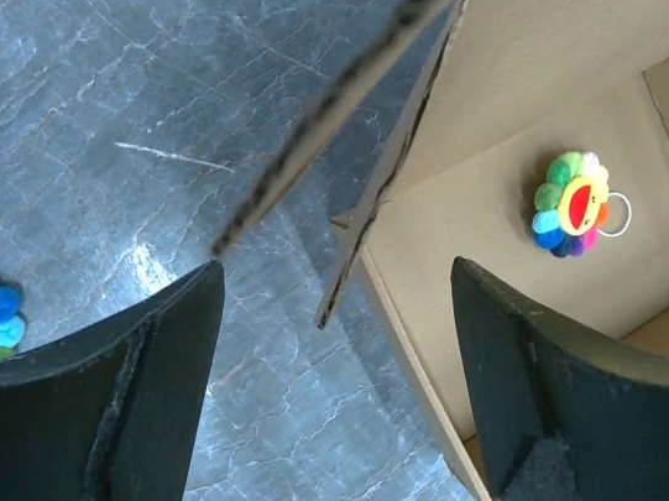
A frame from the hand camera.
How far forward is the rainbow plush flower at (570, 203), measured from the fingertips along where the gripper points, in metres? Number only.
0.119
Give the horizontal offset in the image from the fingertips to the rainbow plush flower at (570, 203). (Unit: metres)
right 0.150
